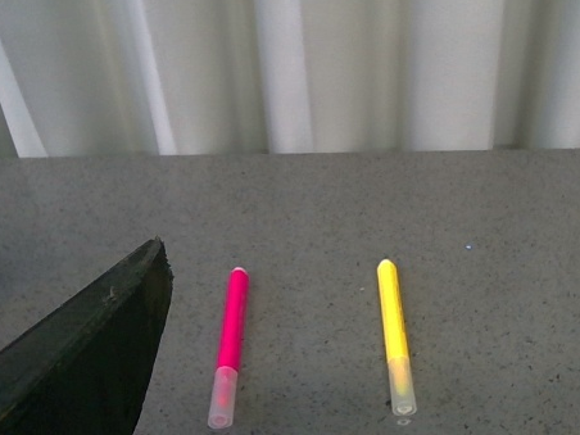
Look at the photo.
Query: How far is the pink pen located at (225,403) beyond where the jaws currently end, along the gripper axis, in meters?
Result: ~0.238 m
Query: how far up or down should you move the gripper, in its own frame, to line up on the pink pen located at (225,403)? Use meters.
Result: down: 0.273 m
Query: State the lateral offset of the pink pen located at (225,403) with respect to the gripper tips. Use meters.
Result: left: 0.071 m
